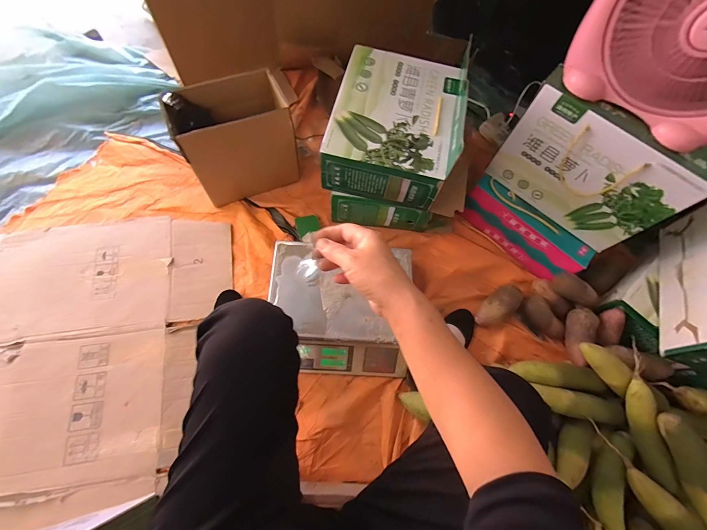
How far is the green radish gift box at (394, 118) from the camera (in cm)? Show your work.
Edges: (394, 52), (394, 203)
Physical size ≈ 36.8 cm
Apparent size = 203 - 52 = 151 px
Focal length ≈ 320 px
Depth = focal length × physical size / apparent size = 320 × 36.8 / 151 = 78.0 cm
